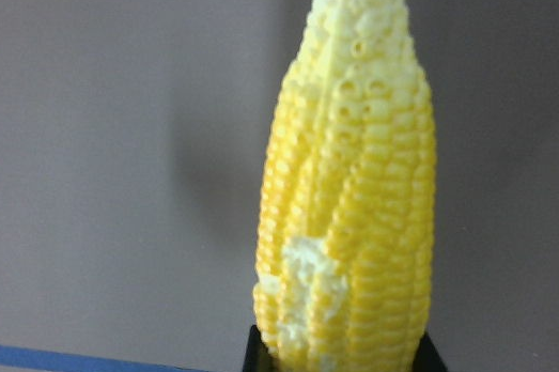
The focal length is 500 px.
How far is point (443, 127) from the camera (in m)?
0.183
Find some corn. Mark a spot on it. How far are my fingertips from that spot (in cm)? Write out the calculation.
Where the fingertips would meet: pixel (335, 352), depth ≈ 16.0 cm
Corn: pixel (347, 237), depth ≈ 11.8 cm
Forward = object depth - fingertip depth = 11.8 - 16.0 = -4.2 cm
Right of the fingertips ≈ 0.0 cm
Down from the fingertips ≈ -4.2 cm
Straight-line distance = √(forward² + right² + down²) = √((-4.2)² + 0.0² + (-4.2)²) = 5.9 cm
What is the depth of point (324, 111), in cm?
11.5
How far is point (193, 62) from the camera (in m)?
0.179
